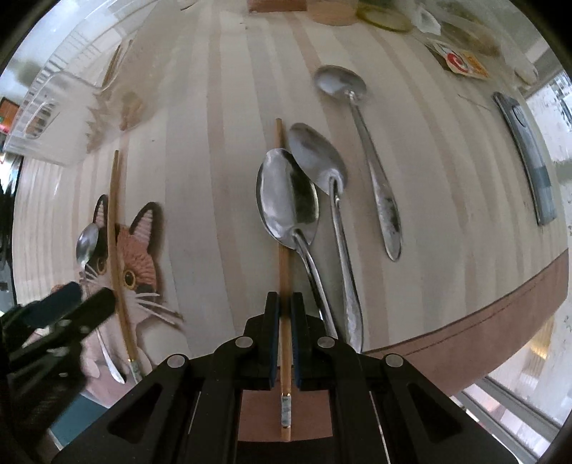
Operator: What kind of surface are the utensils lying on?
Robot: A striped beige and brown tabletop
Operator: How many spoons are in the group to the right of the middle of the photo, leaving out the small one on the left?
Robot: There are three spoons in that group.
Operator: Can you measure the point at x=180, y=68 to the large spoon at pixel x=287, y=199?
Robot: 7.2 inches
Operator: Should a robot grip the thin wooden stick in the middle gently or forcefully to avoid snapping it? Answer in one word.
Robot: Gently
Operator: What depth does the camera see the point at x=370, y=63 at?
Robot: 5.2 inches
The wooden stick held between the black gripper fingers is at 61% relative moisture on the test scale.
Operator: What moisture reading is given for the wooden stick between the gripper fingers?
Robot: The moisture reading given for the stick is 61%.
